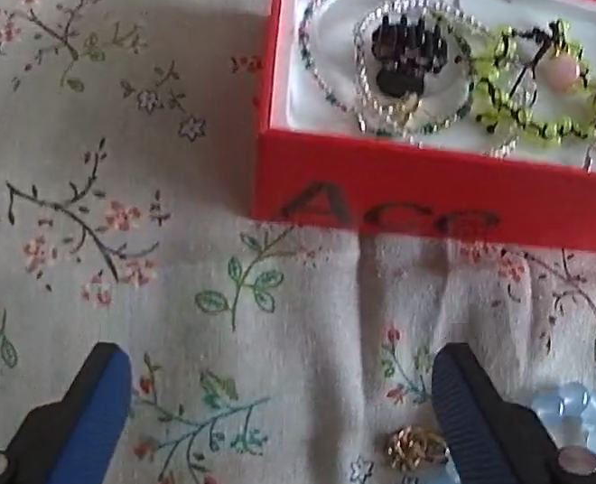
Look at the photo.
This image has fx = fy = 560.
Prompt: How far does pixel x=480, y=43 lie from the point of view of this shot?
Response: 17.7 centimetres

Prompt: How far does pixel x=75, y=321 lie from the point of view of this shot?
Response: 15.8 centimetres

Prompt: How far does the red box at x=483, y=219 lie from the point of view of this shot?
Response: 17.0 centimetres

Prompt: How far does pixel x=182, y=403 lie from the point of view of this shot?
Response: 15.8 centimetres

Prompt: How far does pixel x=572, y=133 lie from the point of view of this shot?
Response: 16.7 centimetres

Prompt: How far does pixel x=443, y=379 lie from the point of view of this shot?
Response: 11.2 centimetres

